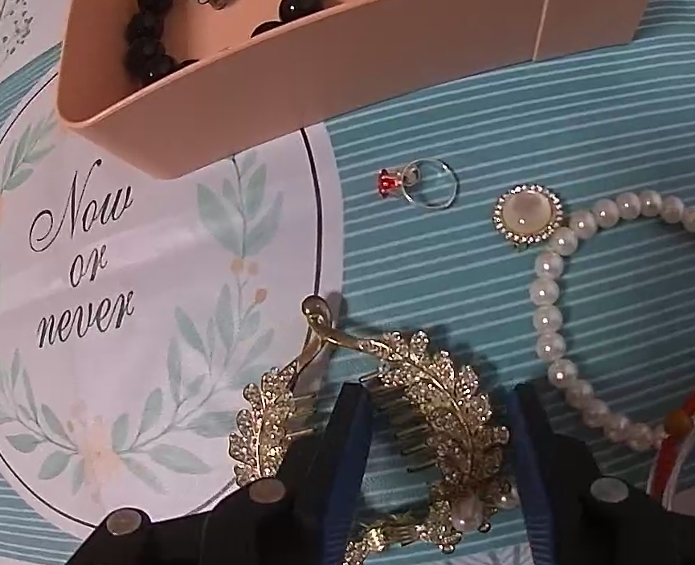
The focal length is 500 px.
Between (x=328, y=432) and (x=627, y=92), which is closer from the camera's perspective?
(x=328, y=432)

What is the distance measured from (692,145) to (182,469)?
190mm

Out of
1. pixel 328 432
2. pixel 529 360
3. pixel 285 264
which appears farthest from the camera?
pixel 285 264

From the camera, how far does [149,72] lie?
15.7 centimetres

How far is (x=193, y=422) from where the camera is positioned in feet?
0.477

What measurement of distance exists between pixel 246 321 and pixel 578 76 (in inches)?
5.01

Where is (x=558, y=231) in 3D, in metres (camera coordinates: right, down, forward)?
(0.056, -0.014, 0.123)

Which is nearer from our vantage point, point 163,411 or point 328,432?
point 328,432

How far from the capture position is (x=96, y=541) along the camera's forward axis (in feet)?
0.231

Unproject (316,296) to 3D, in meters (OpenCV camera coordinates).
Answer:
(-0.009, 0.004, 0.141)

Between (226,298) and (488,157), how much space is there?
0.290ft

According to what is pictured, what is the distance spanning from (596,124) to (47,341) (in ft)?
0.676

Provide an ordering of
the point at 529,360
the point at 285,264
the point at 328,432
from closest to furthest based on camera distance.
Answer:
1. the point at 328,432
2. the point at 529,360
3. the point at 285,264

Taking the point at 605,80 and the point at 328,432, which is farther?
the point at 605,80

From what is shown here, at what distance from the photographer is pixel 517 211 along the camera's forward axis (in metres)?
0.128

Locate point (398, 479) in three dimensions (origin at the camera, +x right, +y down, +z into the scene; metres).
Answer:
(0.012, 0.054, 0.128)

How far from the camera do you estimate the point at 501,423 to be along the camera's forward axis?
12.2 cm

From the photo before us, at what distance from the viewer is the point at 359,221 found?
0.142m

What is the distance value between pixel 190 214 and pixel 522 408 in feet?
0.380

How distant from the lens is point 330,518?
0.262 ft

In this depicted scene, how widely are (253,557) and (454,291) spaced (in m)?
0.089

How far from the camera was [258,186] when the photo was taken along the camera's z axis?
0.496 feet

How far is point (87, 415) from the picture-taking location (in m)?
0.156
